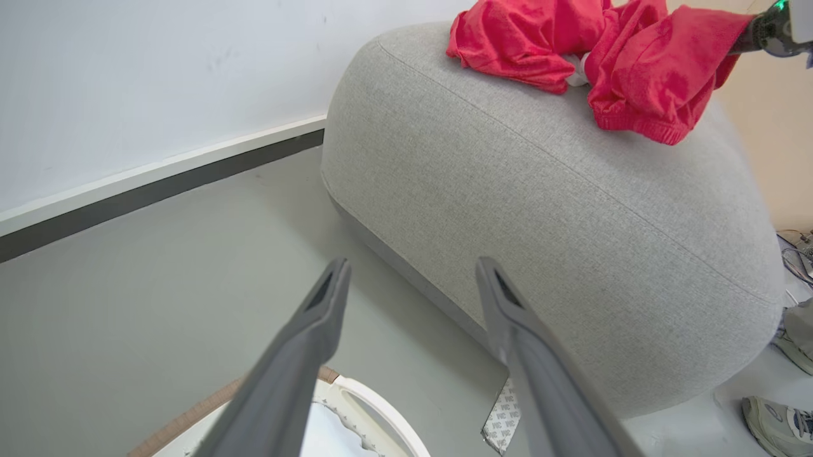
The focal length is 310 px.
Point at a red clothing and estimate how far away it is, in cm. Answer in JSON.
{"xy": [658, 64], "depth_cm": 25.0}
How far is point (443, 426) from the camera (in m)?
0.417
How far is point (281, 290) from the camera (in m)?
0.474
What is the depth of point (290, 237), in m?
0.541
